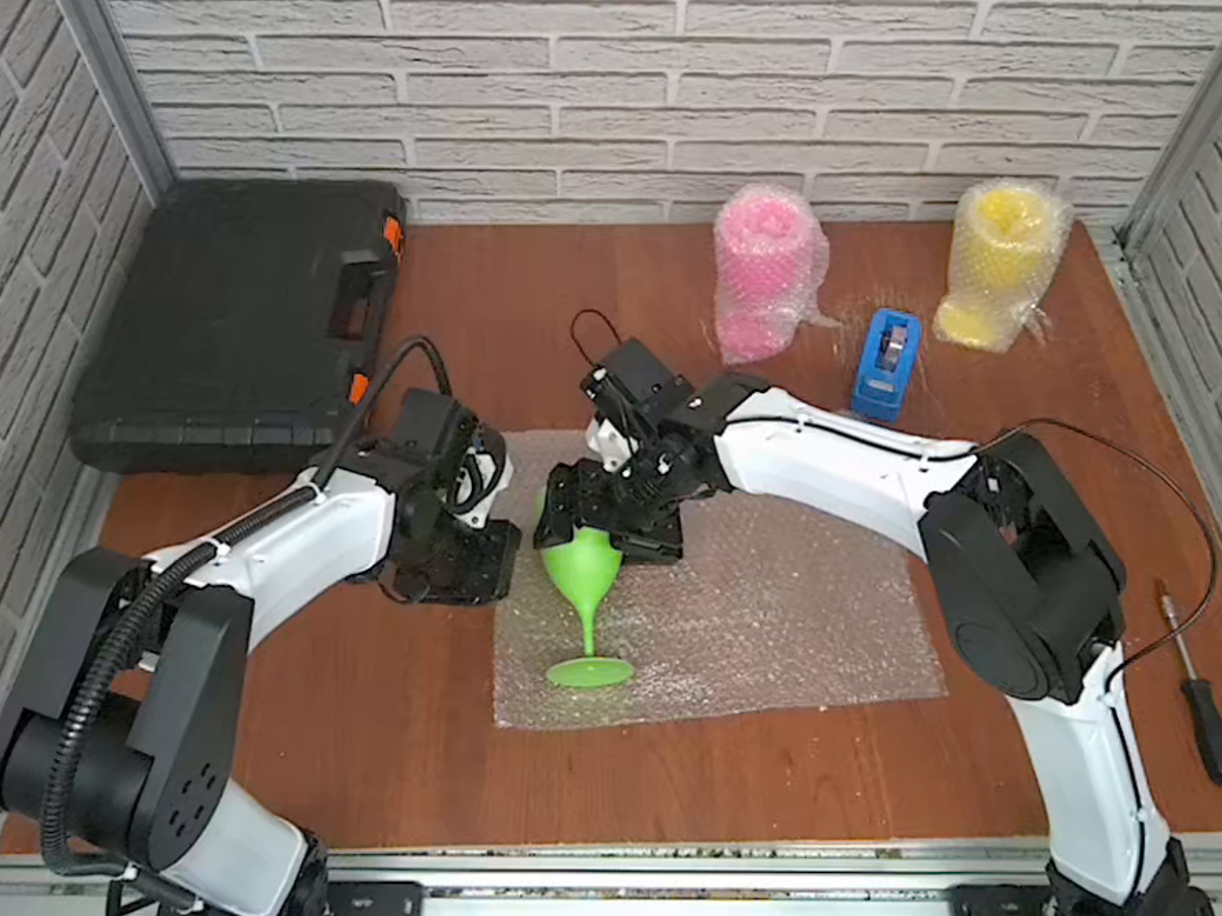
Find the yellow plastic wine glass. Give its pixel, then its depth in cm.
(999, 258), 99.2 cm
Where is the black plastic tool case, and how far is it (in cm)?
(236, 333), 103.0 cm
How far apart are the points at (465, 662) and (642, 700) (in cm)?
16.1
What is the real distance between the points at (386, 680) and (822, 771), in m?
0.384
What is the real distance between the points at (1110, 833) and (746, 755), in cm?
30.5
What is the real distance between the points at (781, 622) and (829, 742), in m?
0.108
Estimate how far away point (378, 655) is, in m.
0.899
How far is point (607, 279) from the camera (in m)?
1.176
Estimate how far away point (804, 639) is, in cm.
90.4
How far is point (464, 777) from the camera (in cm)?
83.4
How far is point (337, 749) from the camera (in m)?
0.844
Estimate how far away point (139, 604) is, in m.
0.453
